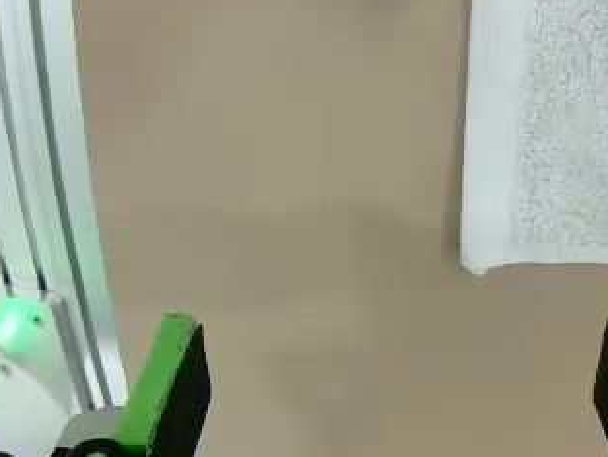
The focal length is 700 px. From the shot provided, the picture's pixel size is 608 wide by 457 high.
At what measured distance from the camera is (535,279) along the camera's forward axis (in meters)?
0.224

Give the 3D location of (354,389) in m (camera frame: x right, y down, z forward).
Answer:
(0.018, 0.061, 0.261)

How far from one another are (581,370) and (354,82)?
0.132 metres

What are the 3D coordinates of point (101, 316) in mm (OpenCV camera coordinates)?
(-134, 59, 452)

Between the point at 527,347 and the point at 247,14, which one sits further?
the point at 527,347

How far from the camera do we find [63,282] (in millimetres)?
447

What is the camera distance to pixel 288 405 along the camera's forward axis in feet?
0.890

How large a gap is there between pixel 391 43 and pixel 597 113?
0.065 metres

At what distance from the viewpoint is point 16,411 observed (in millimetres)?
460

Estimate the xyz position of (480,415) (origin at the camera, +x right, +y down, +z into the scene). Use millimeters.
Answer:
(65, 72, 256)

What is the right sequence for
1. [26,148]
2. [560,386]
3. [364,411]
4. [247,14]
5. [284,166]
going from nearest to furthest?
1. [247,14]
2. [284,166]
3. [560,386]
4. [364,411]
5. [26,148]

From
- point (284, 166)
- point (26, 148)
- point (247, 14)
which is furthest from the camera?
point (26, 148)

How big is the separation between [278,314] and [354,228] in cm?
4.5

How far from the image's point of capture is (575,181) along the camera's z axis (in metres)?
0.206

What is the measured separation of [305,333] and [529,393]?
8.5 centimetres

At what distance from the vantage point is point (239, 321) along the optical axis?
0.839ft

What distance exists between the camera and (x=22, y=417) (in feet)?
1.520

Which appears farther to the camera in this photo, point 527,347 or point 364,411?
point 364,411

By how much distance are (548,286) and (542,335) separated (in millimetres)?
20

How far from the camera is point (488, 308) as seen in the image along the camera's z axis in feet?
0.764

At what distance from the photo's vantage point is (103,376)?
1.573 ft

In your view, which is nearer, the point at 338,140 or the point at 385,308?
the point at 338,140

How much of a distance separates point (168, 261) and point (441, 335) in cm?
10.0
